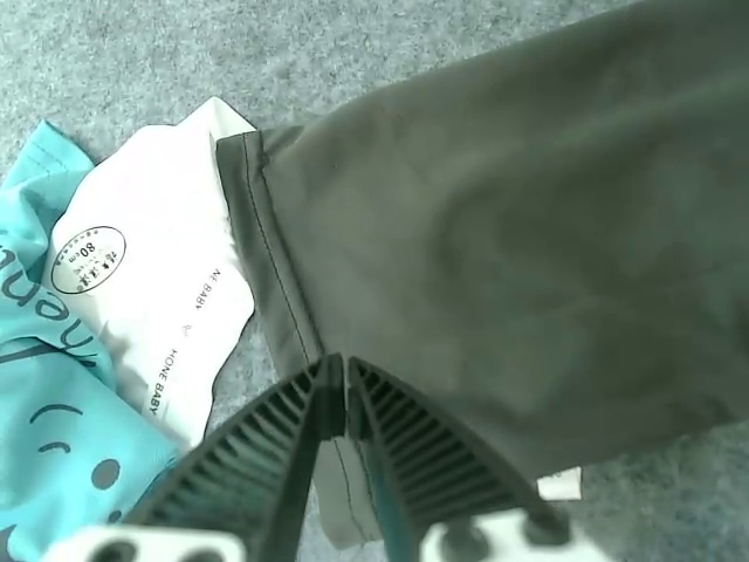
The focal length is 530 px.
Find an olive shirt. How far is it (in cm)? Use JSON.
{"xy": [503, 234], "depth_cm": 20.1}
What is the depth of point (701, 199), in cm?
19.5
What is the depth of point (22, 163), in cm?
22.8
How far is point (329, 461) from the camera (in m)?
0.19
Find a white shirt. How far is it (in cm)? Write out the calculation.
Location: (153, 269)
Edges: (116, 363), (221, 101)
Span in the image = √((221 − 116)² + (363 − 101)²) = 282 px
True span ≈ 11.9 cm
Depth = focal length × true span / span in the image = 530 × 11.9 / 282 = 22.4 cm
